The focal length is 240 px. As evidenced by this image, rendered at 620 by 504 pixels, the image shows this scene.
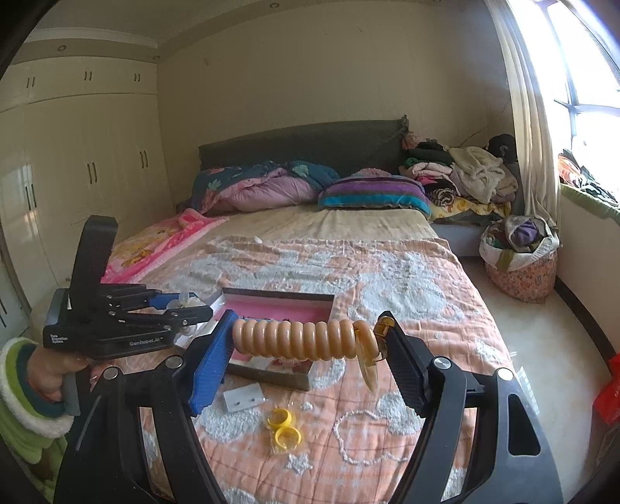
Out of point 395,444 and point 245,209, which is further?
point 245,209

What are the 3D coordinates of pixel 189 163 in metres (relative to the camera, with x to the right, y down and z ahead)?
(-1.458, -1.106, 2.520)

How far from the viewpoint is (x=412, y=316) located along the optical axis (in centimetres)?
45.8

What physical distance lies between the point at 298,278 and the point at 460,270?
1.635ft

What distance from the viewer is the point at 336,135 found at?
199.8 centimetres

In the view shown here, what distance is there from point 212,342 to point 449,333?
441mm

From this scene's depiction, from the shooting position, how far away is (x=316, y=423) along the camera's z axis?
10.94 inches

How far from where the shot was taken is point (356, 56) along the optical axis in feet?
5.67

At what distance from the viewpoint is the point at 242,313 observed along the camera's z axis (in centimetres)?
53.7

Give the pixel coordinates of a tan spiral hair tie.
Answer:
[294,341]

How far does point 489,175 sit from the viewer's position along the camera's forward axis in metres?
1.24

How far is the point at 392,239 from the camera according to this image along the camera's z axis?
0.87 m

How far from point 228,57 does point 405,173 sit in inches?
92.61

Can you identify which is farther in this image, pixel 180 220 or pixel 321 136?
pixel 321 136

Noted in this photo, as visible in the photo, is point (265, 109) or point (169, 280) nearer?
point (169, 280)

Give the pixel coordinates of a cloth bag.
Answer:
(519, 263)

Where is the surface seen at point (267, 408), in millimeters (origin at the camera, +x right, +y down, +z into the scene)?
(-63, 239, 309)

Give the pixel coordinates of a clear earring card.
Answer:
[242,399]

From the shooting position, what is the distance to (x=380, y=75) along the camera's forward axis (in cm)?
175.5

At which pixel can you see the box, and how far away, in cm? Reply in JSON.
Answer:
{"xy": [279, 302], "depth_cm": 55.3}

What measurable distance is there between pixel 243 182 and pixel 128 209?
175.5 centimetres
